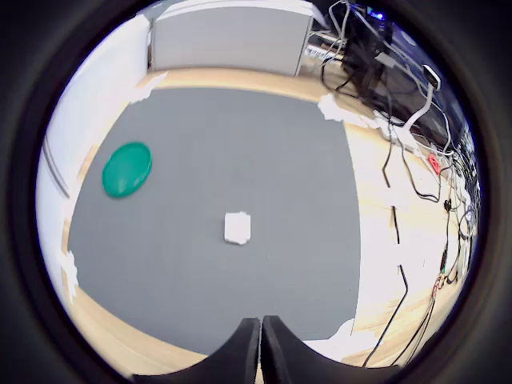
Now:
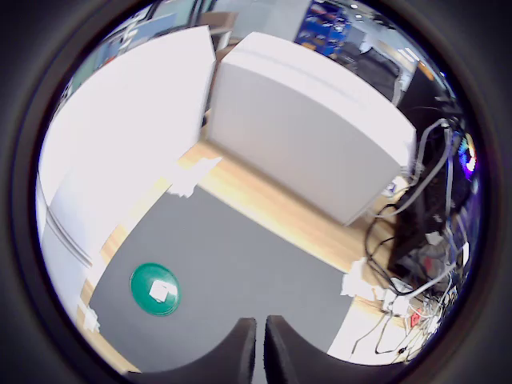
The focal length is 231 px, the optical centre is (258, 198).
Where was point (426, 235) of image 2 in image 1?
[377, 58]
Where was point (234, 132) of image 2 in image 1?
[176, 49]
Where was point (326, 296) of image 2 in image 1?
[309, 120]
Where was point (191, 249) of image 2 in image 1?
[157, 121]
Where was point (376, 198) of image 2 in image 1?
[307, 39]
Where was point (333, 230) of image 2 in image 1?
[286, 79]
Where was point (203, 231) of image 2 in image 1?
[165, 107]
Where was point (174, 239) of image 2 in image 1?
[140, 123]
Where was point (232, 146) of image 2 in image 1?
[177, 59]
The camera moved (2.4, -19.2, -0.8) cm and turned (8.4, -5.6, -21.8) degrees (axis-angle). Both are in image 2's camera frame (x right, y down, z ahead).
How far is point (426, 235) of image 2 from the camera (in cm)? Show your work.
In image 1: (377, 58)
Lens distortion: too large to triangulate
Estimated depth ~ 27.3 cm
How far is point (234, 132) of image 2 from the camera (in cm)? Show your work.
In image 1: (176, 49)
Lens distortion: too large to triangulate
Estimated depth ~ 40.1 cm
